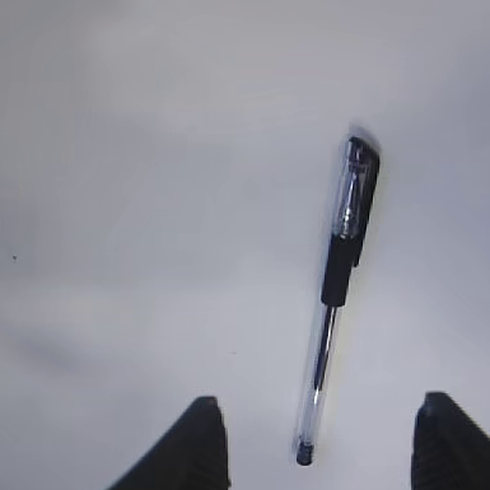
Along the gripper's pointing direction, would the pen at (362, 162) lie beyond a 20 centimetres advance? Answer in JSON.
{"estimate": false}
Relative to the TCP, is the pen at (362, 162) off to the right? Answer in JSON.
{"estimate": true}
